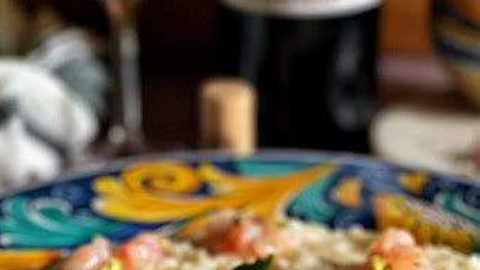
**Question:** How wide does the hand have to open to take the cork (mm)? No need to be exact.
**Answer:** 23 mm.

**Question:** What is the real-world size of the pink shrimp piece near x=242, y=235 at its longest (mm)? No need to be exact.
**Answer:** 30 mm.

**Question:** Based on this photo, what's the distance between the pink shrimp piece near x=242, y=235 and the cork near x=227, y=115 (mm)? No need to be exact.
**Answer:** 118 mm.

